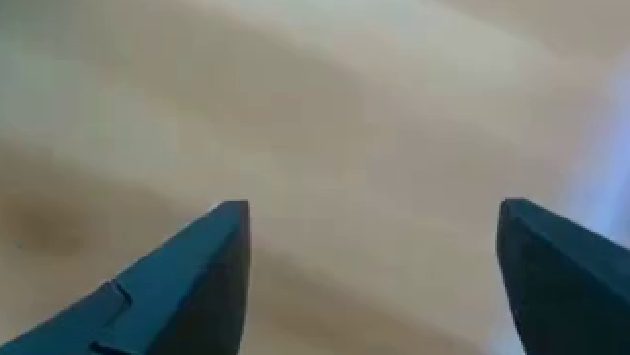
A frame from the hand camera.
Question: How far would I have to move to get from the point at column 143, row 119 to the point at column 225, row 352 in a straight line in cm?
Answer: 15.3 cm

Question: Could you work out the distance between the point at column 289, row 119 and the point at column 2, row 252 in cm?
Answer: 10.5 cm

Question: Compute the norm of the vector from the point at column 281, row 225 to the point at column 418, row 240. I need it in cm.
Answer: 4.7 cm

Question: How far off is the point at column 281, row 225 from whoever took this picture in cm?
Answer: 22.0 cm

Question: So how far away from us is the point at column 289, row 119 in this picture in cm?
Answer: 23.2 cm

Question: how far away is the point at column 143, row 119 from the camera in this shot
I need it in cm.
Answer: 22.8 cm

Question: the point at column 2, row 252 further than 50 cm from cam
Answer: Nope

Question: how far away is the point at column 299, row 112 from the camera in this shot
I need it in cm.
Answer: 23.3 cm

